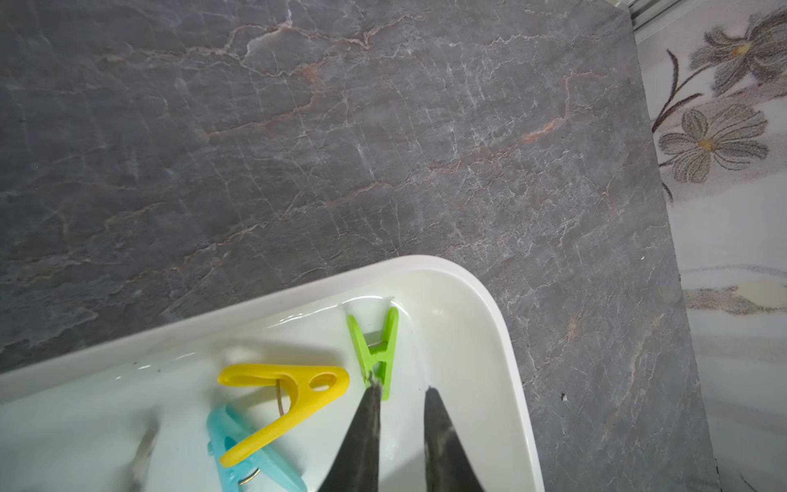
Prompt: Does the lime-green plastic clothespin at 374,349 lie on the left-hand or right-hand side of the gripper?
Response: Left, judging by the image.

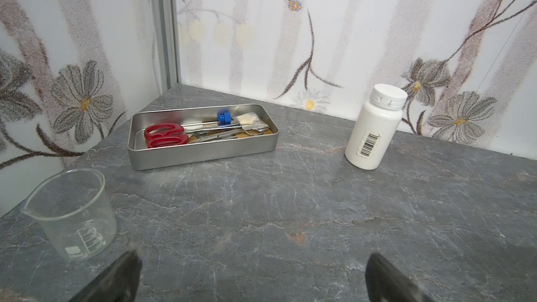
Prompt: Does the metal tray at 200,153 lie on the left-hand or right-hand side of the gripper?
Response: Left, judging by the image.

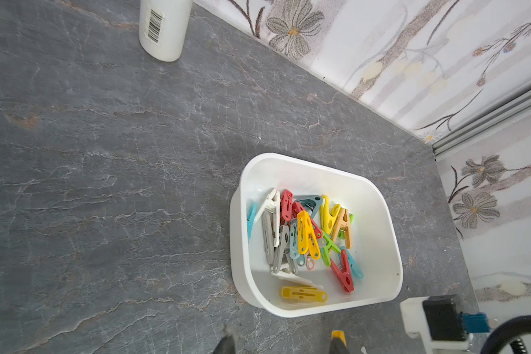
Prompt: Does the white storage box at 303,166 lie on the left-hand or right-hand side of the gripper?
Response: Right, judging by the image.

